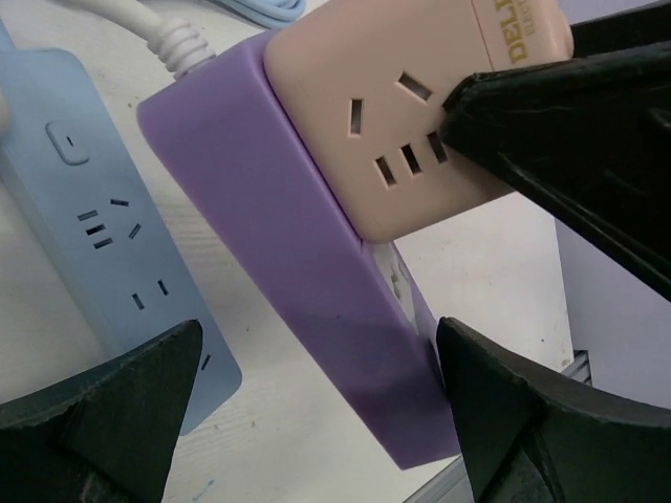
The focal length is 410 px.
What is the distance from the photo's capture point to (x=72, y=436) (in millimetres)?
73

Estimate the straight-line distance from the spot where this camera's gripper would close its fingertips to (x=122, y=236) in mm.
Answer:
94

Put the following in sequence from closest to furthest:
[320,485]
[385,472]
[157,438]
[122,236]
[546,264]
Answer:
[157,438], [122,236], [320,485], [385,472], [546,264]

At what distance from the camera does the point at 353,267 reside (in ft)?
0.339

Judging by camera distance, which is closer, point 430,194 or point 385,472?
point 430,194

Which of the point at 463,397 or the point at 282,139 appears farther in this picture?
the point at 463,397

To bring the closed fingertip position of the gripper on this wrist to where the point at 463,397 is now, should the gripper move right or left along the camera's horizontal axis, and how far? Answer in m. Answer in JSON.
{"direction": "right", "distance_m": 0.043}

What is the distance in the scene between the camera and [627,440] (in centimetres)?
5.2

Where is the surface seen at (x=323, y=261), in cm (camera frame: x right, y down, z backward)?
(-0.5, 0.2, -10.3)

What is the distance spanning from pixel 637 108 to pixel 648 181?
0.045 feet

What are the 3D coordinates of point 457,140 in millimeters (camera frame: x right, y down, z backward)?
(22, -22, -77)

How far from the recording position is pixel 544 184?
78mm

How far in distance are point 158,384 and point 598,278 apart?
793mm

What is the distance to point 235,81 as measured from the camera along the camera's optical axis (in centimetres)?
8.1

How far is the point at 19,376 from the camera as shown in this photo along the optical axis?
165 mm

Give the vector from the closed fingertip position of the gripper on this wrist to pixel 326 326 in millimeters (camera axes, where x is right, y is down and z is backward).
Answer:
(4, -4, 32)

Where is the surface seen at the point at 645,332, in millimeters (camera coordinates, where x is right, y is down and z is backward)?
(508, 131, -677)

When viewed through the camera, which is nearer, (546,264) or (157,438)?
(157,438)

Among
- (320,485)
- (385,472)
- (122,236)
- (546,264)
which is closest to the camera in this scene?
(122,236)

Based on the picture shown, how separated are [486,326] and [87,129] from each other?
0.437m

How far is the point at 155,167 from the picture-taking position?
8.52 inches

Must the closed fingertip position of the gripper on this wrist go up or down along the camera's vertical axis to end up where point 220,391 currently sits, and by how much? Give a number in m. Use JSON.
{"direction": "down", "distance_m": 0.042}

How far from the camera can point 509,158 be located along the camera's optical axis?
3.00 inches

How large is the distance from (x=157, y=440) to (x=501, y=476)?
0.285 feet

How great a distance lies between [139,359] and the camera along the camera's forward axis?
10.1cm

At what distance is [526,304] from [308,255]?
0.553 m

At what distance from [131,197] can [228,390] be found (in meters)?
0.102
